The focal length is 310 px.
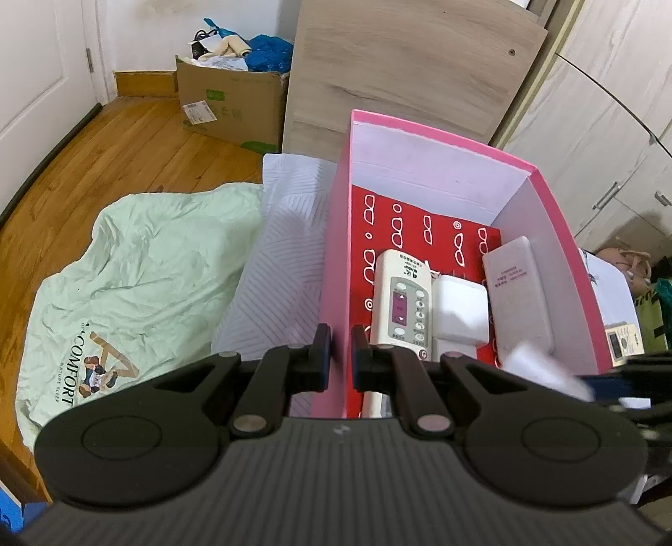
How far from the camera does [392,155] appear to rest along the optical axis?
28.6 centimetres

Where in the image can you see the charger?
[546, 370]

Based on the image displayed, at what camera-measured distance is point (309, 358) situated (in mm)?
99

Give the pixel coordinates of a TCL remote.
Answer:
[623, 342]

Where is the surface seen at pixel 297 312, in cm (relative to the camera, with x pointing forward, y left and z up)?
(25.7, 3.6, -4.4)

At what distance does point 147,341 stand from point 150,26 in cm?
107.9

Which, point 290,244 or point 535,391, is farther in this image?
point 290,244

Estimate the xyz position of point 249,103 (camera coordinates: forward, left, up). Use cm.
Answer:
(72.3, 23.5, 40.8)

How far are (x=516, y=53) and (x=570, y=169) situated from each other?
311 mm

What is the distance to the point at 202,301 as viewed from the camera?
59.2 cm

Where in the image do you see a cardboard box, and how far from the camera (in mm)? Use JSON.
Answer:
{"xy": [232, 101], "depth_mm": 730}

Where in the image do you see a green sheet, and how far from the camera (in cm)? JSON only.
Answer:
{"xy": [138, 285], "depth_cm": 55.4}

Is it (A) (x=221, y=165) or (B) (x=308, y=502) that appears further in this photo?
(A) (x=221, y=165)

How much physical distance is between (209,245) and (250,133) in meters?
0.36

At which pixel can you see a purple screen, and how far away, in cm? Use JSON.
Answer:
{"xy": [401, 302], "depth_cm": 24.3}

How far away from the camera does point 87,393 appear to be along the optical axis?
0.42 metres

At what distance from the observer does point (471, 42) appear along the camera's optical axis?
444 mm

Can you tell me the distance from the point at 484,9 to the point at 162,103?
1.12 metres

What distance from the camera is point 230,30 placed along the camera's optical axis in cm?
76.9

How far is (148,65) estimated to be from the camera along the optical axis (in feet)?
2.89

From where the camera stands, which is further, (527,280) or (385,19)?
(385,19)

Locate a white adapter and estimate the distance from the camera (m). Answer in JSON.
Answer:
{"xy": [460, 311], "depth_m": 0.252}

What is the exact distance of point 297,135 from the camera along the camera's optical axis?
699 mm
